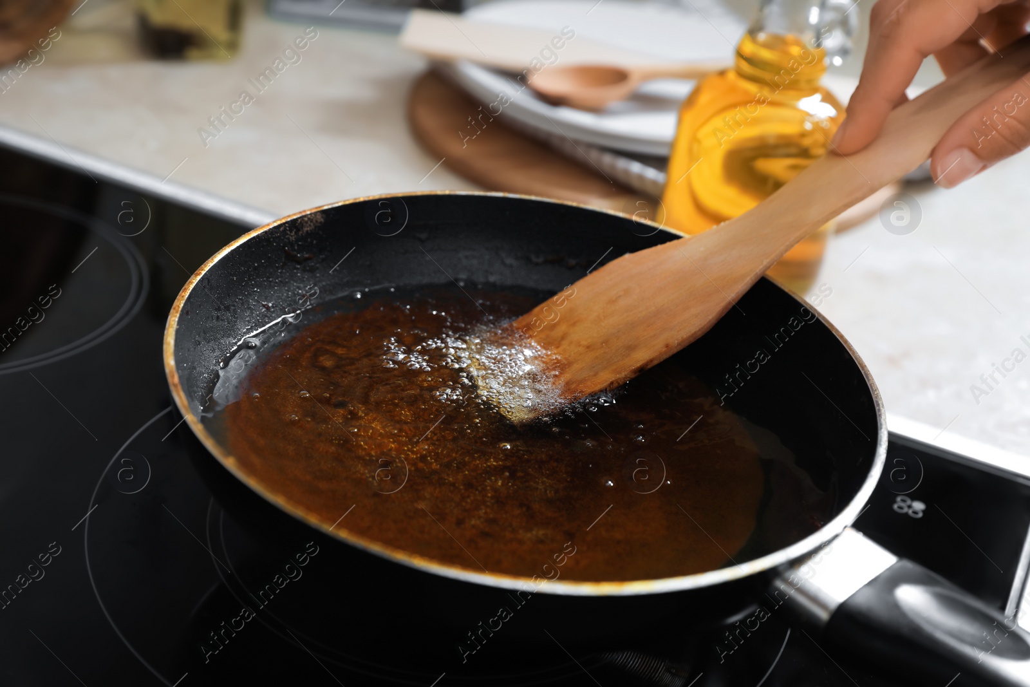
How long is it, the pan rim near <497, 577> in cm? 22.1
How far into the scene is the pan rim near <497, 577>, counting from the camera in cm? 37.8
